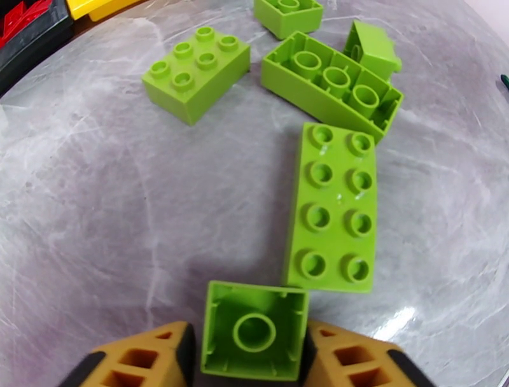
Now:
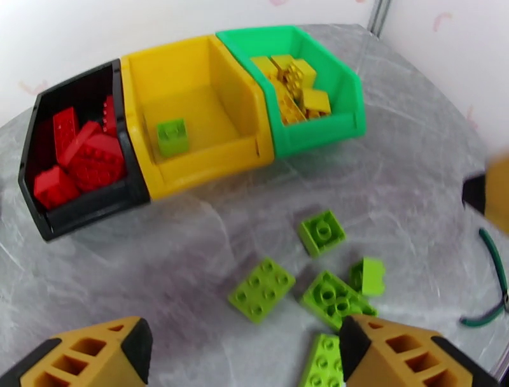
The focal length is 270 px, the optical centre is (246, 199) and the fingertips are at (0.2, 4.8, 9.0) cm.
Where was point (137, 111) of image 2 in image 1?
out of view
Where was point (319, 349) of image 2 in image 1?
[306, 149]
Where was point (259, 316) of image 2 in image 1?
[188, 89]
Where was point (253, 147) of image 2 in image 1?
out of view
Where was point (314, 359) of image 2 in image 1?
[301, 169]
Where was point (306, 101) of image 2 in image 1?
out of view
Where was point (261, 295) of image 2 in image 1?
[191, 62]
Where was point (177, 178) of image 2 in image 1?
out of view
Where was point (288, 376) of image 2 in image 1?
[256, 216]
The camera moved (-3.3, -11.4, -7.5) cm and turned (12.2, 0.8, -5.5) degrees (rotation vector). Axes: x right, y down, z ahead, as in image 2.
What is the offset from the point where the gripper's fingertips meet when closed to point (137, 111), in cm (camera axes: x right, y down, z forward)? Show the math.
In image 1: out of view, so can't triangulate
Depth ~ 22.5 cm
Right of the camera ~ -10.2 cm
Down from the camera ~ -8.2 cm
Offset = (right, down, depth) - fingertips = (-10.2, -8.2, 22.5) - (0.2, 4.8, 9.0) = (-10.4, -13.0, 13.5) cm
If I closed now, would that point be between the fingertips? no
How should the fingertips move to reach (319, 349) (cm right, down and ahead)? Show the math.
In image 1: (306, 149)
Lens distortion: too large to triangulate
Depth ~ 17.8 cm
Right of the camera ~ 5.6 cm
Down from the camera ~ 11.7 cm
Offset = (right, down, depth) - fingertips = (5.6, 11.7, 17.8) - (0.2, 4.8, 9.0) = (5.4, 6.9, 8.8) cm
If I closed now, would that point be between the fingertips? no
